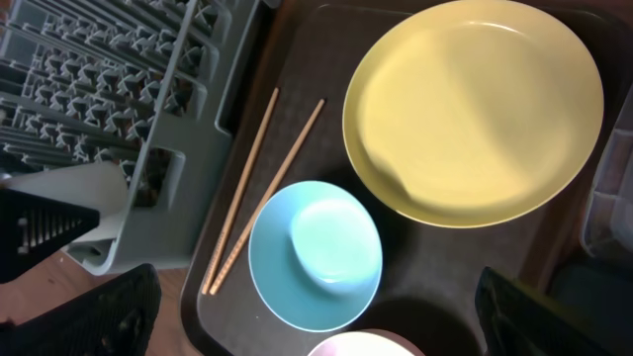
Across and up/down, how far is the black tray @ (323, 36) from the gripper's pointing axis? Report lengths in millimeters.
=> right: 9 millimeters; up: 66 millimeters
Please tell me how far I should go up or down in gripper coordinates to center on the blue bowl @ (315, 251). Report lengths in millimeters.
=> down: 122 millimeters
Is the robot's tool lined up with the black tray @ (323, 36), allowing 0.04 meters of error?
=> no
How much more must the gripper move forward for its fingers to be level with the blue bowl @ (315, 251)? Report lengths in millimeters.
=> 178 millimeters
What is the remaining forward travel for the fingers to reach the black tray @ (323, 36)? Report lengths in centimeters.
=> 29.3 centimeters
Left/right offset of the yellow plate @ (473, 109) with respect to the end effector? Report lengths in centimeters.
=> right: 13.1 centimeters
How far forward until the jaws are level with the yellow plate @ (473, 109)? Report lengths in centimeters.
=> 19.3 centimeters
